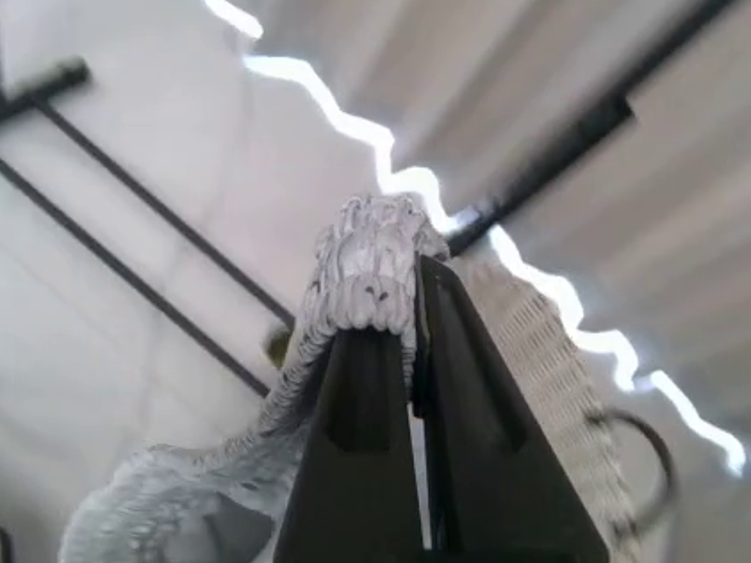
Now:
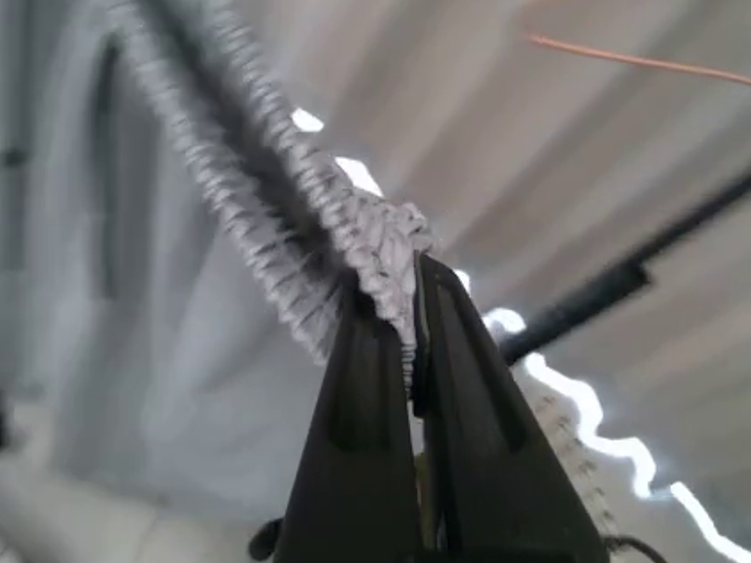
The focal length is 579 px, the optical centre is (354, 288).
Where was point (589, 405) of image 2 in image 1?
[568, 301]
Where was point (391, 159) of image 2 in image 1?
[351, 52]
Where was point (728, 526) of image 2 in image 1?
[709, 411]
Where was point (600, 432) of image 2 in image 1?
[580, 326]
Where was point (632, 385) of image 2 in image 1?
[613, 276]
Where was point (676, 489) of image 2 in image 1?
[658, 378]
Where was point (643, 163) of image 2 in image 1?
[620, 29]
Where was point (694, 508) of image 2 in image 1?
[676, 396]
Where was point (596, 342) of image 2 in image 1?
[576, 234]
